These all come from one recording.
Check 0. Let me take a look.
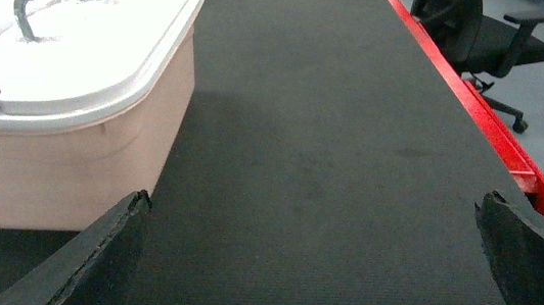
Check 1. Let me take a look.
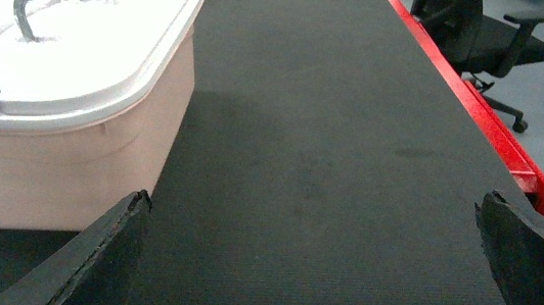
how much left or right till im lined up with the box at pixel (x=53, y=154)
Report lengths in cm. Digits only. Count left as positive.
16.9
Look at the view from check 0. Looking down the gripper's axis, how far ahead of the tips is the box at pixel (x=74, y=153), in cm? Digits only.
15.7
